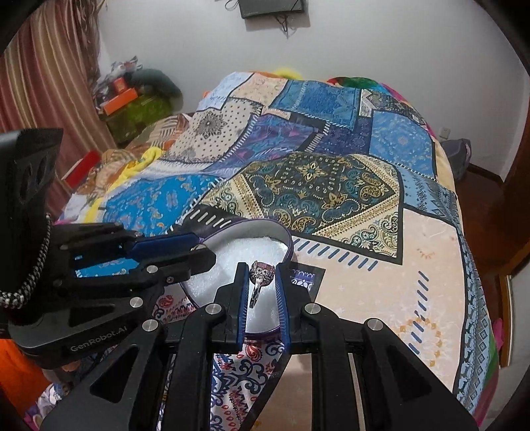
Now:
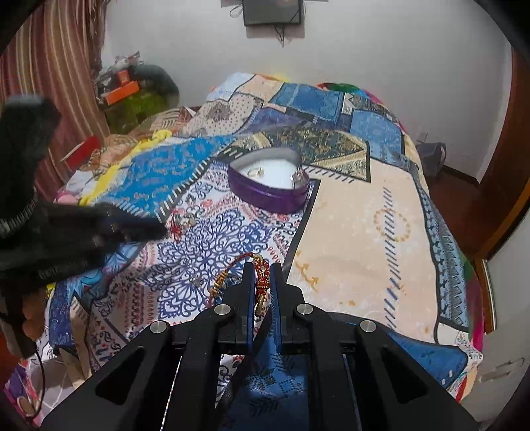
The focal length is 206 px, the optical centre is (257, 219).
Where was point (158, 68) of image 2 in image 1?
[156, 72]
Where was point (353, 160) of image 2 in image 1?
[379, 219]
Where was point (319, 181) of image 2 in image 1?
[322, 272]
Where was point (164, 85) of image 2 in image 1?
[164, 89]
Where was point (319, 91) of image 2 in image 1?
[331, 88]
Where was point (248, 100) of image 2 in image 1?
[244, 107]
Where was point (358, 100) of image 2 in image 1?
[378, 98]
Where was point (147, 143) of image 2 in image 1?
[134, 168]
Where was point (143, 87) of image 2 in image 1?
[142, 92]
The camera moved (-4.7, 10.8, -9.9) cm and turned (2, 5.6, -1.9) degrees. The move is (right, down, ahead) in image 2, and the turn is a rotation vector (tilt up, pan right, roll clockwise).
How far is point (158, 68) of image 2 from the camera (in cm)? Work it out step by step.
Match in image 1: (156, 72)
Lens distortion: too large to triangulate
Depth by eye ≈ 119.0 cm
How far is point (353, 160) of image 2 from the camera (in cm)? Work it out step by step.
Match in image 1: (379, 219)
Lens distortion: too large to triangulate
Depth by eye ≈ 30.5 cm
